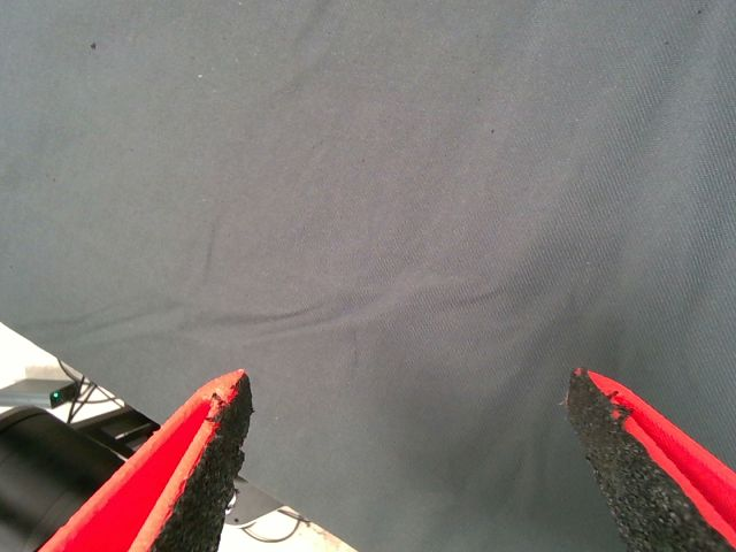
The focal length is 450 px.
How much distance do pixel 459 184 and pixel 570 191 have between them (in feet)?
0.13

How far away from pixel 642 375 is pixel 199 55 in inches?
8.37

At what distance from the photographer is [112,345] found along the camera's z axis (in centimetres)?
21.1

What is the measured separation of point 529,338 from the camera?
169 millimetres

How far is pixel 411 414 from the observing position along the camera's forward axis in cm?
18.5

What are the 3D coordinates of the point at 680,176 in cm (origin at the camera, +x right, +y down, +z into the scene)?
(10.5, -3.7, 15.0)

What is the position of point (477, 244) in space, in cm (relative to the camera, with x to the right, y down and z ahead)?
(4.0, -1.5, 16.7)

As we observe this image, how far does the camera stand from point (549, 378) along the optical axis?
17.0 centimetres

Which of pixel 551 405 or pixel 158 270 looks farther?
pixel 158 270

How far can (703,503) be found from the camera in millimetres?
63

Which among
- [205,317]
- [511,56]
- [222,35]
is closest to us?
[511,56]

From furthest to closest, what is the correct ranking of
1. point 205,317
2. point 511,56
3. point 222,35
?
point 205,317 > point 222,35 > point 511,56

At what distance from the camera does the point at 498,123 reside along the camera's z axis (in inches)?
6.26

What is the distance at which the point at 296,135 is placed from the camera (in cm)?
17.5

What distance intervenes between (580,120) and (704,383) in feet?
0.34

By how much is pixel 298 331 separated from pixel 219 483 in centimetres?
11.3

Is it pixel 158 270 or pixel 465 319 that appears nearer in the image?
pixel 465 319

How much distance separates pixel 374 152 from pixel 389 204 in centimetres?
2.1

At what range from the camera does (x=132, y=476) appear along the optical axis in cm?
6.5

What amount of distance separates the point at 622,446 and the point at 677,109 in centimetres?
12.5

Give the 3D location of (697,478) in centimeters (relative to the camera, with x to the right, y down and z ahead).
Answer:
(5.0, 3.0, 6.7)

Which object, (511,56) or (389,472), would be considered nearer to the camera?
(511,56)

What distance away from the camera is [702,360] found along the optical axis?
157mm
